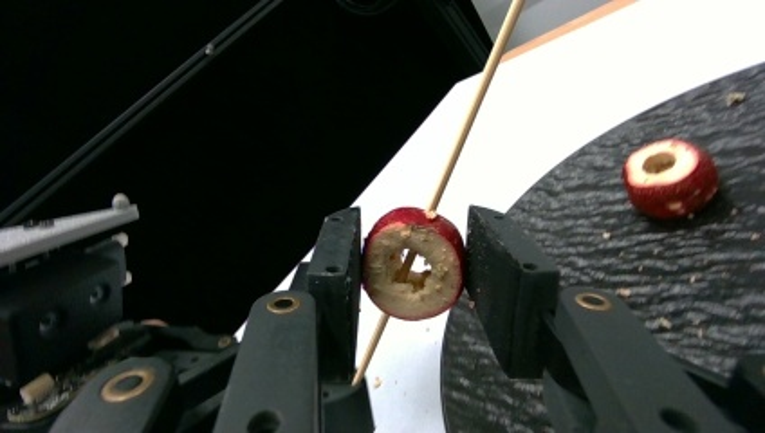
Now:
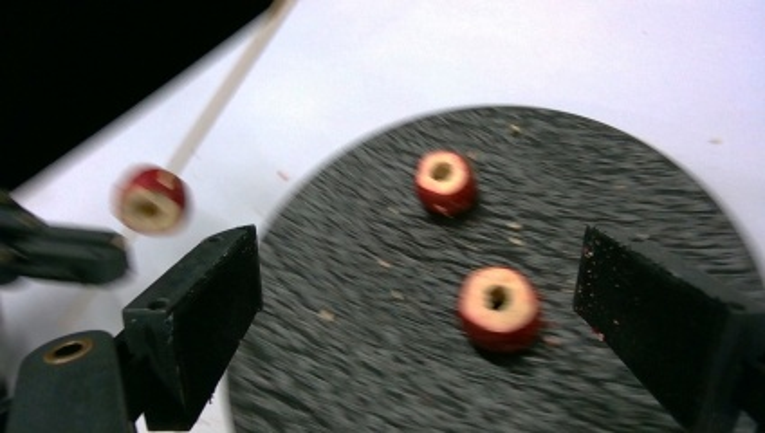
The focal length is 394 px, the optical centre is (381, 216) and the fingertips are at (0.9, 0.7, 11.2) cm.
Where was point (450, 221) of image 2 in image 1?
[689, 218]
